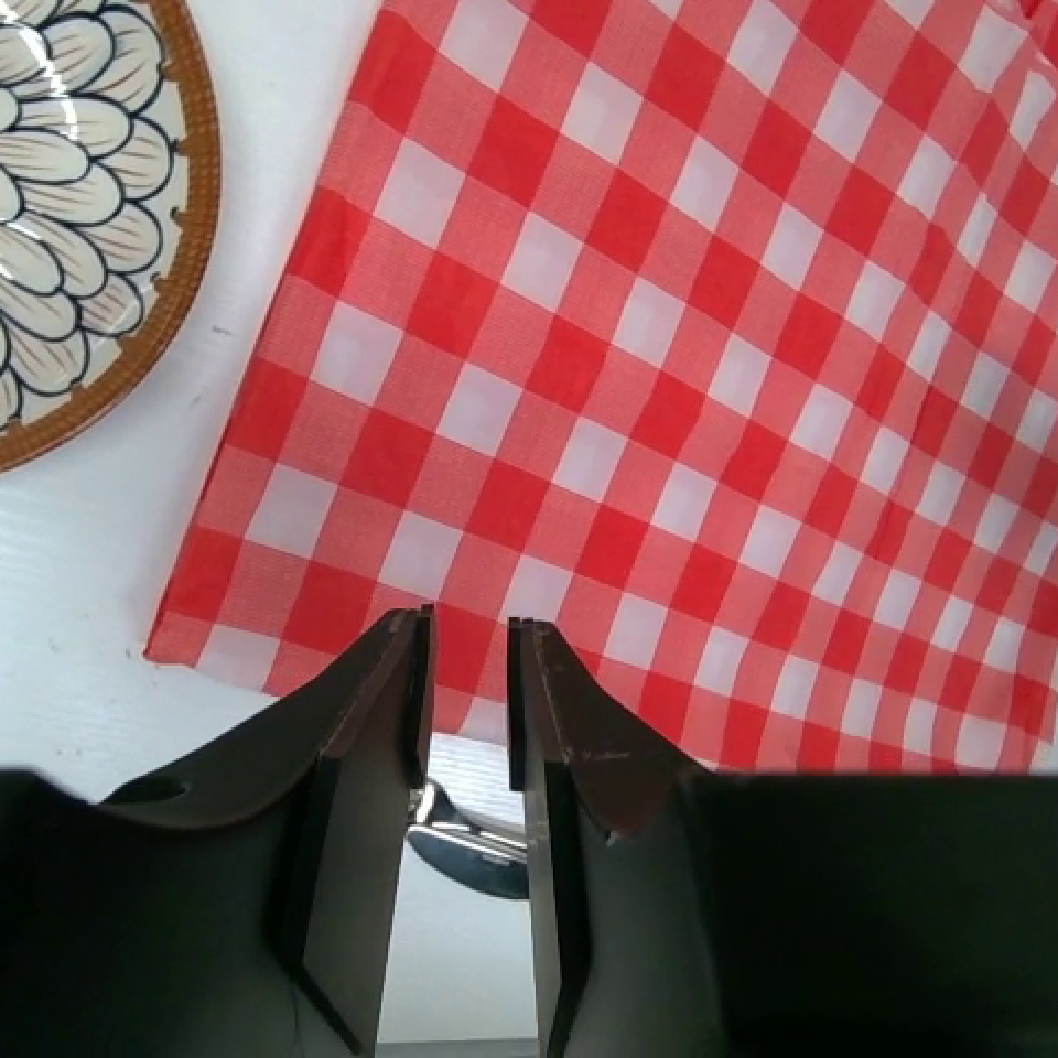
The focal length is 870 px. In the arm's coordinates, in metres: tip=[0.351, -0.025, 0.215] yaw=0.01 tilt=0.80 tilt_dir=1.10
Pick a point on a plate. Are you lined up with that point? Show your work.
Plate: at (7, 159)
Where the gripper would land if it went straight down: (259, 487)
Error right in the image ≈ -0.074 m
Error up in the image ≈ 0.109 m
Image right, in the arm's axes = (cos(yaw), sin(yaw)) = (cos(0.01), sin(0.01)) = (1.000, 0.010)
Image up, in the arm's axes = (-sin(yaw), cos(yaw)) = (-0.010, 1.000)
Move = error right * image right + error up * image up = -0.074 * (1.000, 0.010) + 0.109 * (-0.010, 1.000) = (-0.075, 0.108) m
Goal = tip + move = (0.351, -0.025) + (-0.075, 0.108) = (0.276, 0.083) m
Distance to move = sqrt((-0.075)^2 + 0.108^2) = 0.131 m
Lined up (within 0.02 m)? 0.131 >= 0.02, so no
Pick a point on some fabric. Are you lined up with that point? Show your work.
Fabric: at (728, 340)
Where the gripper would land if it went straight down: (259, 487)
Error right in the image ≈ 0.212 m
Error up in the image ≈ 0.058 m
Image right, in the arm's axes = (cos(yaw), sin(yaw)) = (cos(0.01), sin(0.01)) = (1.000, 0.010)
Image up, in the arm's axes = (-sin(yaw), cos(yaw)) = (-0.010, 1.000)
Move = error right * image right + error up * image up = 0.212 * (1.000, 0.010) + 0.058 * (-0.010, 1.000) = (0.211, 0.060) m
Goal = tip + move = (0.351, -0.025) + (0.211, 0.060) = (0.562, 0.035) m
Distance to move = sqrt(0.211^2 + 0.060^2) = 0.219 m
Lined up (within 0.02 m)? 0.219 >= 0.02, so no
